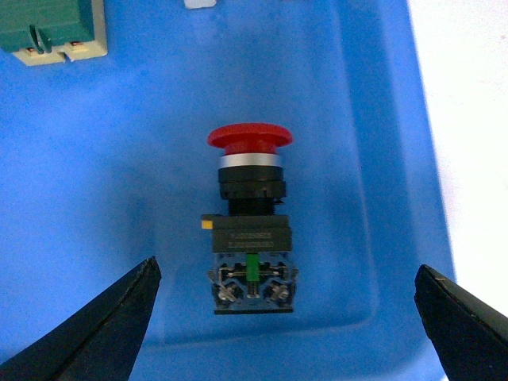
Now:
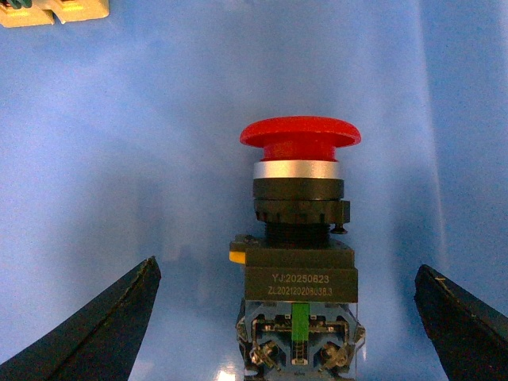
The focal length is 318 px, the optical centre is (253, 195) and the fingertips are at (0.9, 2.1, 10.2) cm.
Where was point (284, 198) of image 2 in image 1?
[238, 180]
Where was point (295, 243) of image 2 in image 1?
[248, 212]
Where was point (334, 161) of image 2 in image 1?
[274, 154]
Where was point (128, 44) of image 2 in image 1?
[123, 74]
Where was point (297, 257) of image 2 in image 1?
[248, 221]
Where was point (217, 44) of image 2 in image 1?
[192, 70]
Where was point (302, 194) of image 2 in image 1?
[250, 176]
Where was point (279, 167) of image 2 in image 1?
[235, 158]
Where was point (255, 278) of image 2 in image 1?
[219, 237]
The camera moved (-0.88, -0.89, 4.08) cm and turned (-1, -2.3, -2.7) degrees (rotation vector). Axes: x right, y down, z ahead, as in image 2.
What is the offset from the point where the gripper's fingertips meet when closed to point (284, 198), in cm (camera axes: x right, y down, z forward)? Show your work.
In image 1: (238, 180)
Lens distortion: small
With the camera's turn undone = (238, 180) rotated by (1, 2.3, 2.7) degrees = (252, 174)
Disparity in x = 252 - 284 = -32 px
Pixels from centre = 252 - 253 = -1 px
Depth = (focal length * move right - pixels from centre * move ahead) / disparity = (318 * (-0.88) - (-1) * 4.08) / (-32) = (-279.84 - (-4.08)) / (-32) = -275.76 / (-32) = 8.6 cm
Right of the camera = (x - centre x) * depth / focal length = (284 - 253) * 8.6 / 318 = 0.8 cm
Down from the camera = (y - centre y) * depth / focal length = (198 - 195) * 8.6 / 318 = 0.1 cm
Offset = (right, down, depth) - fingertips = (0.8, 0.1, 8.6) - (0.9, 2.1, 10.2) = (-0.1, -2.0, -1.6) cm
Between the fingers? no
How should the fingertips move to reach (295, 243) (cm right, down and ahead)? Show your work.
In image 1: (248, 212)
Lens distortion: small
With the camera's turn undone = (248, 212) rotated by (1, 2.3, 2.7) degrees = (260, 206)
Disparity in y = 206 - 243 = -37 px
Pixels from centre = 206 - 195 = 11 px
Depth = (focal length * move down - pixels from centre * move ahead) / disparity = (318 * (-0.89) - 11 * 4.08) / (-37) = (-283.02 - 44.88) / (-37) = -327.9 / (-37) = 8.9 cm
Right of the camera = (x - centre x) * depth / focal length = (295 - 253) * 8.9 / 318 = 1.2 cm
Down from the camera = (y - centre y) * depth / focal length = (243 - 195) * 8.9 / 318 = 1.3 cm
Offset = (right, down, depth) - fingertips = (1.2, 1.3, 8.9) - (0.9, 2.1, 10.2) = (0.3, -0.8, -1.3) cm
Between the fingers? maybe
